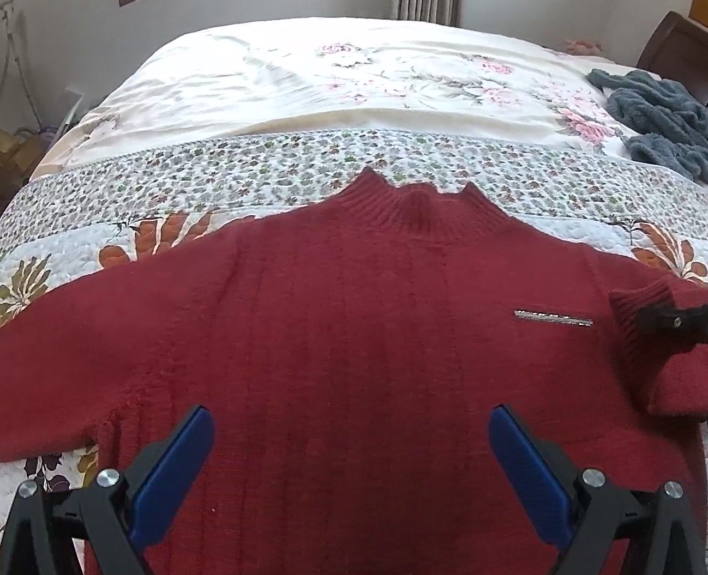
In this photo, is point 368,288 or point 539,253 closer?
point 368,288

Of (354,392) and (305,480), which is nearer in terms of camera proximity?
(305,480)

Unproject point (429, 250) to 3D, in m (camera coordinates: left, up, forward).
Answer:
(-0.061, 0.031, 0.270)

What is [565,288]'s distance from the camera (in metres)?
0.252

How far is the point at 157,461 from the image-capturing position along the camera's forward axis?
0.232 ft

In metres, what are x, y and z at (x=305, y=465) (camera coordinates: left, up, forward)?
(0.027, -0.098, 0.166)

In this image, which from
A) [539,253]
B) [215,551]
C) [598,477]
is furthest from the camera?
[539,253]

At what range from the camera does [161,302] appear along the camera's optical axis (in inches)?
8.94

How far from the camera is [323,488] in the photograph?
0.158 meters

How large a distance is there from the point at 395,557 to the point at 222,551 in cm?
9.5

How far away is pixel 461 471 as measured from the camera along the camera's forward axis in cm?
16.4

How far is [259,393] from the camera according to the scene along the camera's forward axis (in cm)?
19.1

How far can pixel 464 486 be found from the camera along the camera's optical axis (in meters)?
0.159

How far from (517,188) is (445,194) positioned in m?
0.112

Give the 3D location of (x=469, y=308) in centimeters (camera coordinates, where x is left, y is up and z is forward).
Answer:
(-8.4, -1.5, 23.4)

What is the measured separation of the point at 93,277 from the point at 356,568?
1.016ft

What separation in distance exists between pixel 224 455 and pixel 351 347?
10.4 centimetres

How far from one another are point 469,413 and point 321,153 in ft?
1.067

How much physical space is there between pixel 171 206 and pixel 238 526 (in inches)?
12.43

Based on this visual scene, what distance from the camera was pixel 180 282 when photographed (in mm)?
242

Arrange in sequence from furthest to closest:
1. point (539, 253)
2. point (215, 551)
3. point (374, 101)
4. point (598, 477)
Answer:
point (374, 101)
point (539, 253)
point (215, 551)
point (598, 477)

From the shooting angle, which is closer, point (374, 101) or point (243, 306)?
point (243, 306)

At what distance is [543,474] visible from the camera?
0.220 feet
